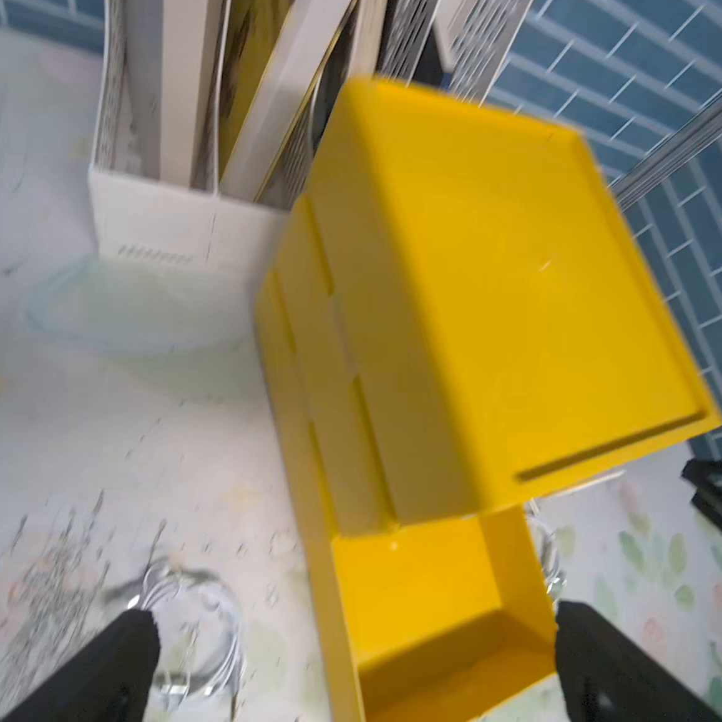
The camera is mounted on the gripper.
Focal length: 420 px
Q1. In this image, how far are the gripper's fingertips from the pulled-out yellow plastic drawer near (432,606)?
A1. Roughly 314 mm.

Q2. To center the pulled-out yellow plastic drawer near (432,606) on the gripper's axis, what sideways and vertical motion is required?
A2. 69 mm to the right, 247 mm down.

